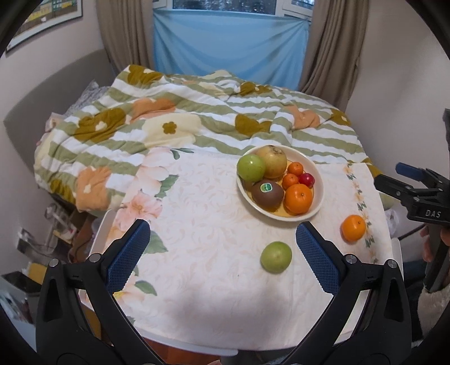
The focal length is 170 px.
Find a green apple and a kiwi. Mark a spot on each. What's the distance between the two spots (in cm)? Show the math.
Green apple: at (251, 167), depth ≈ 31.6 cm
Kiwi: at (267, 194), depth ≈ 30.8 cm
Offset across the image ≈ 5.7 cm
Depth offset = 31.6 - 30.8 = 0.8 cm
Straight-line distance = sqrt(offset across the image^2 + depth offset^2) = sqrt(5.7^2 + 0.8^2) = 5.8 cm
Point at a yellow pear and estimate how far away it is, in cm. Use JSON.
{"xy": [272, 159], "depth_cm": 34.2}
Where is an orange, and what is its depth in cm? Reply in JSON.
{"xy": [353, 227], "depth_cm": 26.4}
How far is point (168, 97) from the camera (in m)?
0.838
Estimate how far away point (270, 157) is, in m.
0.343
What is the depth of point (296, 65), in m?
1.233
